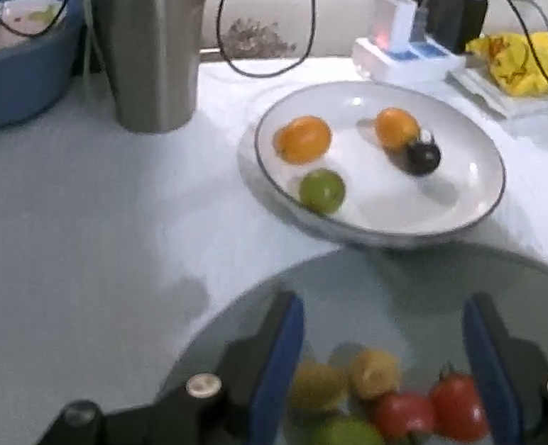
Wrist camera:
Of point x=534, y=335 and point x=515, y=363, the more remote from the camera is point x=534, y=335.
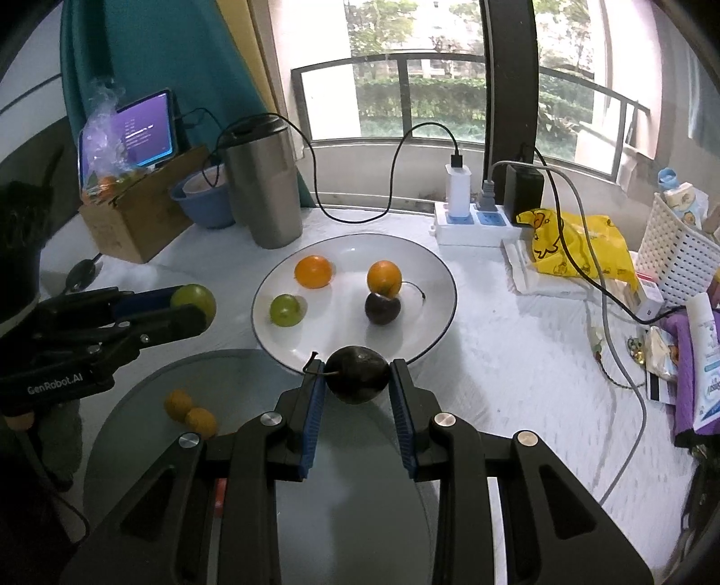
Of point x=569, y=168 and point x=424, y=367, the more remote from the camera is point x=569, y=168.
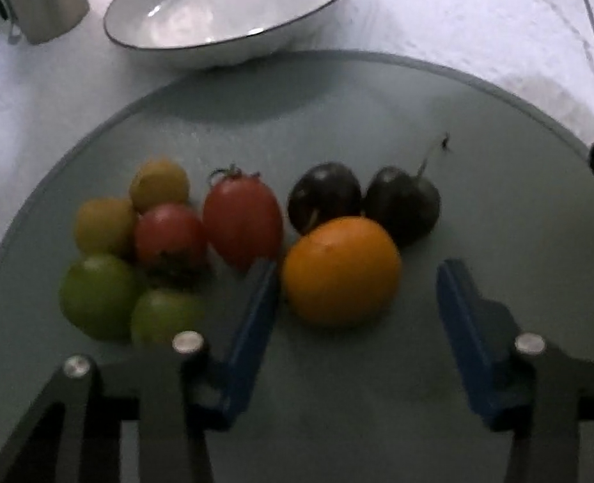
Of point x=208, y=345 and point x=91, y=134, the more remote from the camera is point x=91, y=134.
